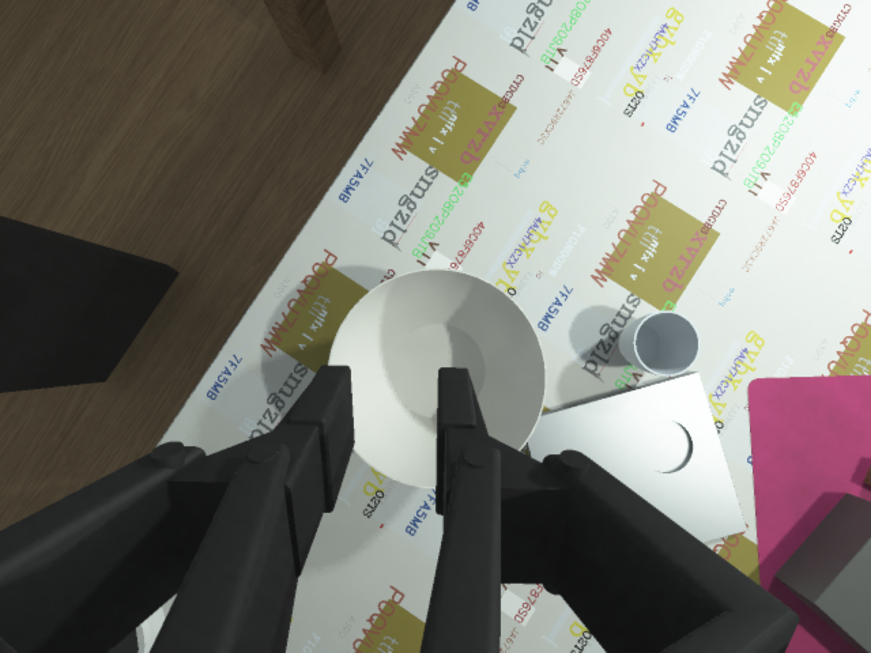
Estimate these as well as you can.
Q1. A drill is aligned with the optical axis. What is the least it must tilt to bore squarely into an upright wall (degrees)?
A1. 87 deg

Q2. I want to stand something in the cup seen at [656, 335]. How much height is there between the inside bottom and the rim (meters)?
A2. 0.04 meters

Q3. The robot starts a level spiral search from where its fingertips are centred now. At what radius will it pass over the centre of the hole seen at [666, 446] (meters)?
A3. 0.21 meters

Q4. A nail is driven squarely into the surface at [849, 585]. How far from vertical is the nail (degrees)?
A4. 0 deg

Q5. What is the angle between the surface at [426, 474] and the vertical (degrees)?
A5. 17 deg

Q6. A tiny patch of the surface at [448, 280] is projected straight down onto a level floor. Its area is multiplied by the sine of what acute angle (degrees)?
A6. 18 deg

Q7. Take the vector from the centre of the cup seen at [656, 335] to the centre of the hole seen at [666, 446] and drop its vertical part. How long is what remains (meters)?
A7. 0.09 meters

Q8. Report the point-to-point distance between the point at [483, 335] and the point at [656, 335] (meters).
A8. 0.15 meters

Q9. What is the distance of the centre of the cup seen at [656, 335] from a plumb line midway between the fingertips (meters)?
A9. 0.18 meters

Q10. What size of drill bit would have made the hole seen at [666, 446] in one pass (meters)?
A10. 0.04 meters

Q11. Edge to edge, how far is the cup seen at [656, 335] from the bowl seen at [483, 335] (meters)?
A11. 0.08 meters

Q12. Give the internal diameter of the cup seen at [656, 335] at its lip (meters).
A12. 0.05 meters

